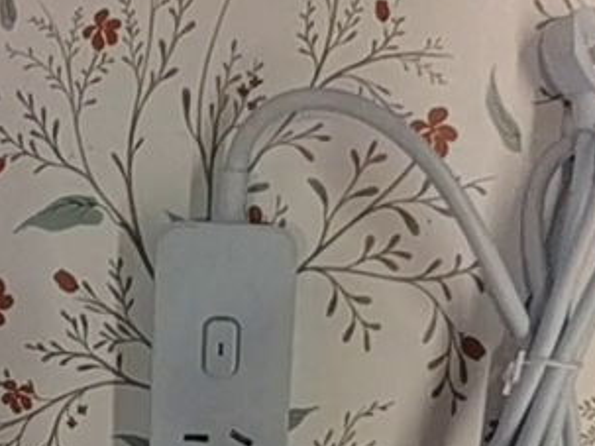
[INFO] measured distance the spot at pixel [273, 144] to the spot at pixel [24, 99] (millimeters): 91
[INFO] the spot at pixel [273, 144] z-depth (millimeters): 231
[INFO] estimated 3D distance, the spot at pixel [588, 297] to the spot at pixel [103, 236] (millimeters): 164
